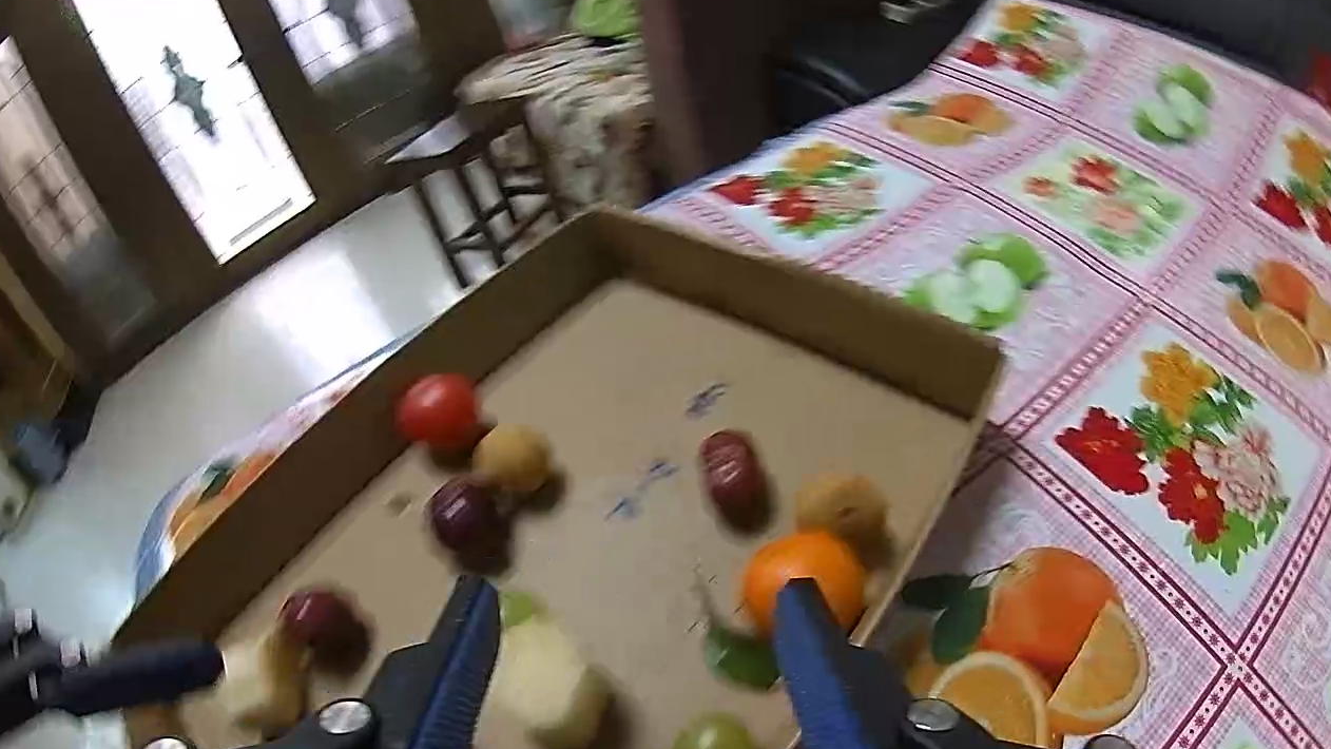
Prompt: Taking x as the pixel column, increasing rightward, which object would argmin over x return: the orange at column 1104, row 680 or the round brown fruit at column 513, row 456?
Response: The round brown fruit

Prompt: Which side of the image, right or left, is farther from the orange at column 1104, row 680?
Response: Left

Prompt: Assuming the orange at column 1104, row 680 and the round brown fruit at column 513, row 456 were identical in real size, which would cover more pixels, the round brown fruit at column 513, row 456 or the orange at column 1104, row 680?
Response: The orange

